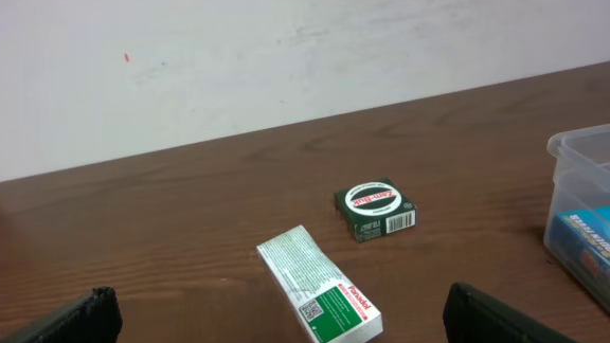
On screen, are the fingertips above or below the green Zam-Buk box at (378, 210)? below
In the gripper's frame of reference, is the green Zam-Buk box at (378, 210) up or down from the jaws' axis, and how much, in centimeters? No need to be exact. 10 centimeters down
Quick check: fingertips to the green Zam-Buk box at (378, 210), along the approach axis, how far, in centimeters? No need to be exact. about 22 centimeters
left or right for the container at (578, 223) right
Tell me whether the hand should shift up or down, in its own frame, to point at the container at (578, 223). down
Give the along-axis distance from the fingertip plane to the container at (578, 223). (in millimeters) about 135 millimeters
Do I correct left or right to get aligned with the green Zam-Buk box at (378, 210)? right
